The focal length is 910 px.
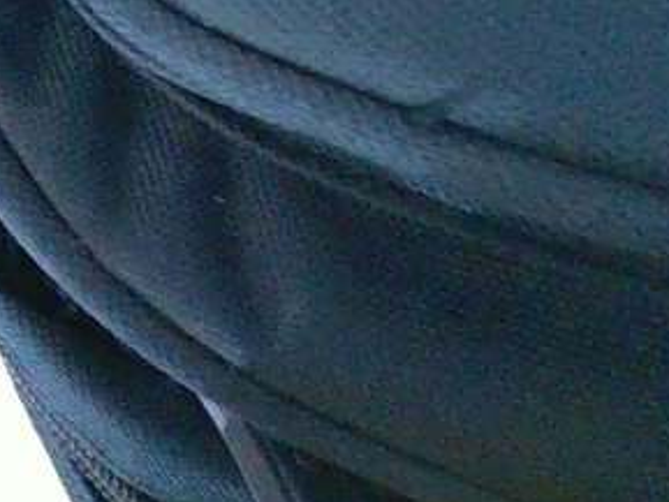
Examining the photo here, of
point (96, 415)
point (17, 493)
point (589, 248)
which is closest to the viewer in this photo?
point (589, 248)

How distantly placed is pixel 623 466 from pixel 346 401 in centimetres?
2.3

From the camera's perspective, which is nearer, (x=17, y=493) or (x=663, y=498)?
(x=663, y=498)

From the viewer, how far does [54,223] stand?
8.2 cm

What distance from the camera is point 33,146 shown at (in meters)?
0.081

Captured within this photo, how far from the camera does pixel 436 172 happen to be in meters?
0.075

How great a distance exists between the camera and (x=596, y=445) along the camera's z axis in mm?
78

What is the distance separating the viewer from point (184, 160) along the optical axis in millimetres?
82

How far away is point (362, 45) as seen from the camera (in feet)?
0.245

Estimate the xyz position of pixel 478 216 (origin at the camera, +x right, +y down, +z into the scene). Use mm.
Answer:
(11, -3, 73)

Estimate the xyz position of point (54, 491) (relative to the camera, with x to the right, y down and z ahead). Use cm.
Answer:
(-5.7, 4.9, 18.0)

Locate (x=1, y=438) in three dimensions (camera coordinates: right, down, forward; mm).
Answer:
(-70, 40, 184)

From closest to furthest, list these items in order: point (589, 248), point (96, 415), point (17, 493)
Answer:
point (589, 248)
point (96, 415)
point (17, 493)

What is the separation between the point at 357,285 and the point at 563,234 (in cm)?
1.8

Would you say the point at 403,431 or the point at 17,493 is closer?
the point at 403,431

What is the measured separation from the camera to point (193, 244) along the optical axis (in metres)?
0.082

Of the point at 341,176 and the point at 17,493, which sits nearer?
the point at 341,176

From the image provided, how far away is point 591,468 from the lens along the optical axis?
0.258 feet

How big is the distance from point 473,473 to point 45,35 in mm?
55

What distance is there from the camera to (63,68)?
0.268 ft

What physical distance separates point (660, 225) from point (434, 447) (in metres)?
0.028

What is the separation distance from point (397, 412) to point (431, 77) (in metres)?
0.029
